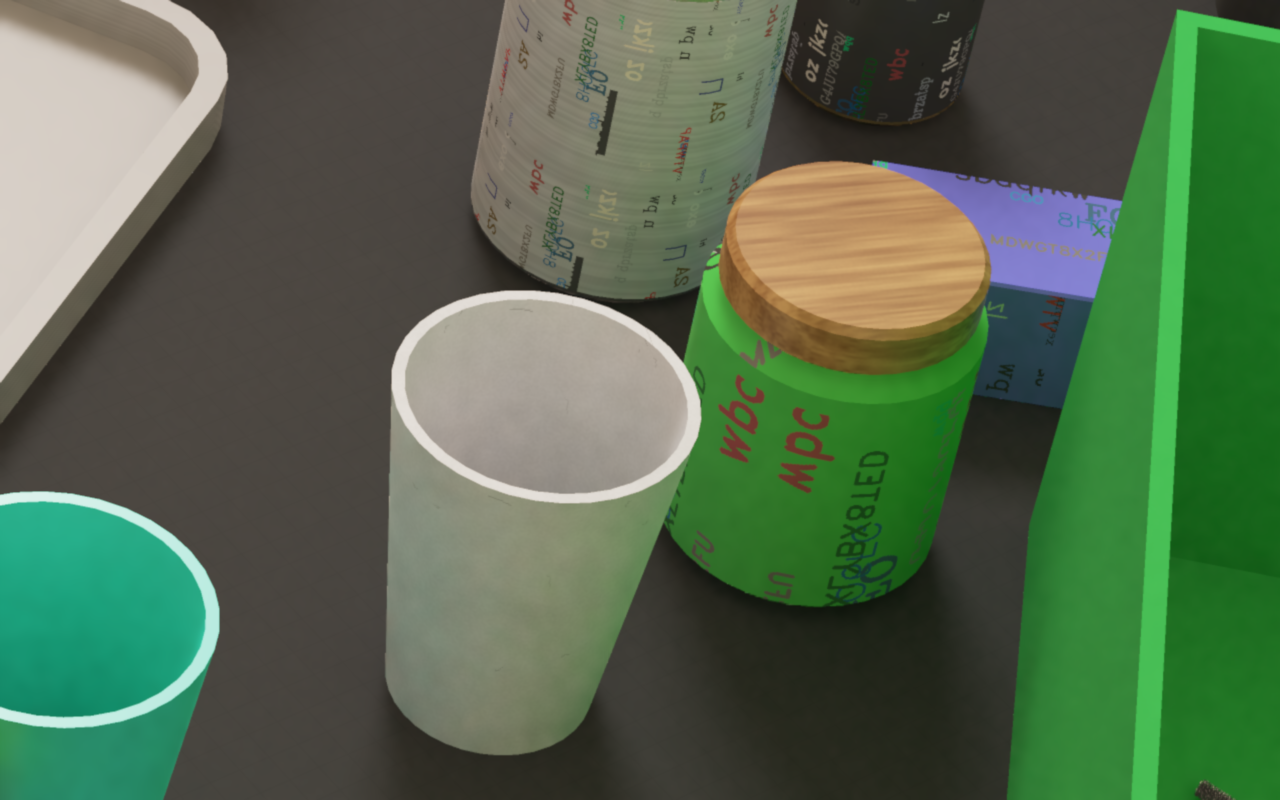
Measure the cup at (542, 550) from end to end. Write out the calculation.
Actual size ≈ 11.1 cm
Opposite edges: (538, 749), (548, 293)
Size in the image = sqrt((548 - 538)^2 + (749 - 293)^2) = 456 px
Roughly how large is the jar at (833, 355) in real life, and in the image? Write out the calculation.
Actual size ≈ 11.1 cm
Opposite edges: (778, 602), (876, 167)
Size in the image = sqrt((876 - 778)^2 + (602 - 167)^2) = 446 px
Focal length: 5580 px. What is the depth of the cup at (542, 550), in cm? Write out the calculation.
Distance = focal length * actual size / size in the image = 5580 * 11.1 / 456 = 135.8 cm
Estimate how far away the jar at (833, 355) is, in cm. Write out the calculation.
Distance = focal length * actual size / size in the image = 5580 * 11.1 / 446 = 138.9 cm
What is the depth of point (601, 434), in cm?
134.0
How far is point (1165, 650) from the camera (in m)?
1.41
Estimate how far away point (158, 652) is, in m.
1.26
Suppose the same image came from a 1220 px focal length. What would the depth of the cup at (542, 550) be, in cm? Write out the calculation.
Distance = focal length * actual size / size in the image = 1220 * 11.1 / 456 = 29.7 cm
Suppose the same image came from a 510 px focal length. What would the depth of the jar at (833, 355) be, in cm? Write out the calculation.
Distance = focal length * actual size / size in the image = 510 * 11.1 / 446 = 12.7 cm
